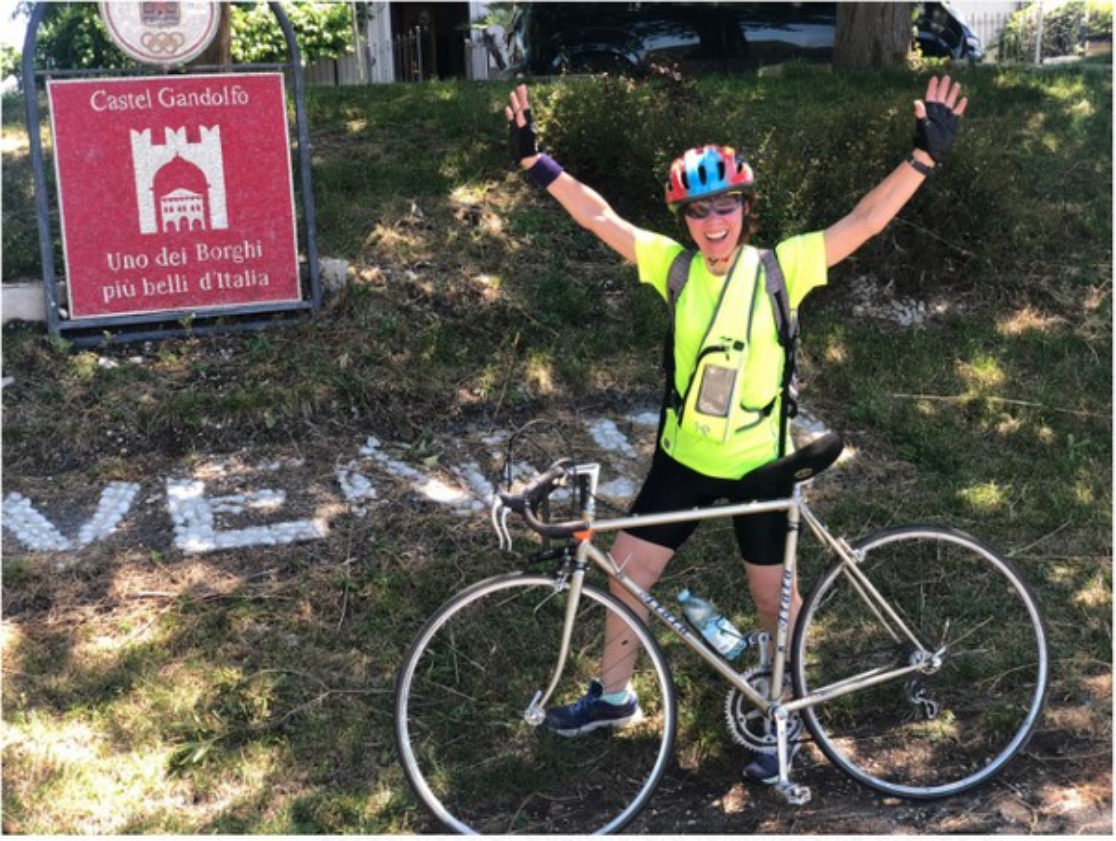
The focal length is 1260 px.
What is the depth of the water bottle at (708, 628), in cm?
392.2
